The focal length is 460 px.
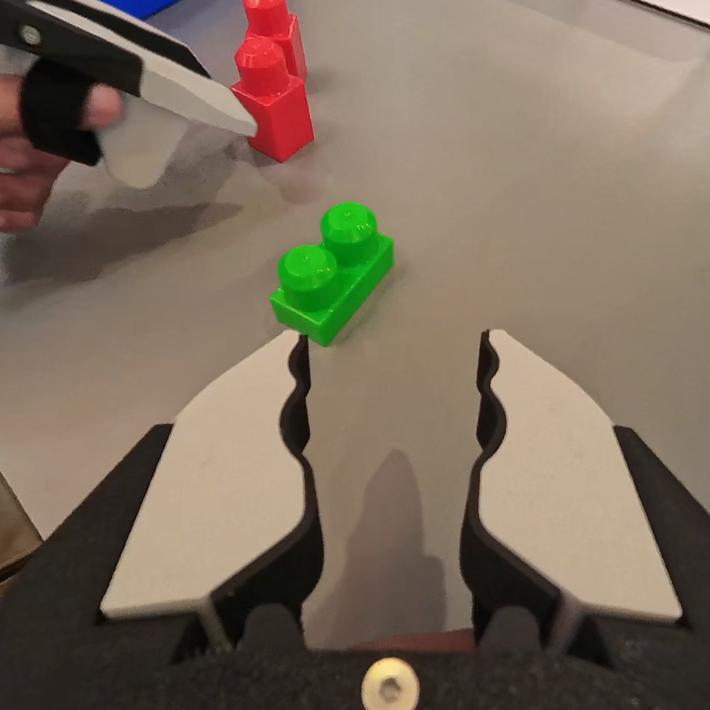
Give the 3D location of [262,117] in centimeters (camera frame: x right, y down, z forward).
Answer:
(-5.1, -13.8, 28.4)

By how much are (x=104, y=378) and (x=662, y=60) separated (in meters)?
0.422

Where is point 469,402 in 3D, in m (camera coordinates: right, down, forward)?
(0.054, 0.022, 0.208)

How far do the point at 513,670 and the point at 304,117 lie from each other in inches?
12.38

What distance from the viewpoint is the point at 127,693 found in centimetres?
5.4

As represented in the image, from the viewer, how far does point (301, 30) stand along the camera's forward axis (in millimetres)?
389

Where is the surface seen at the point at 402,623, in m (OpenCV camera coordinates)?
(0.019, 0.099, 0.167)

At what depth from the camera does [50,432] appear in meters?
0.225

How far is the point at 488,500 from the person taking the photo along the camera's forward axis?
0.073 m

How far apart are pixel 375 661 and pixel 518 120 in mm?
338

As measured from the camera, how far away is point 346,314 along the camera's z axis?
231mm

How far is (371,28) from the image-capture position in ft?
1.253

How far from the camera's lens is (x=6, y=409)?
234mm

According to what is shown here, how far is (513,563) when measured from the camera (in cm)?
6.4

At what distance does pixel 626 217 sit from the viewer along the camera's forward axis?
255mm
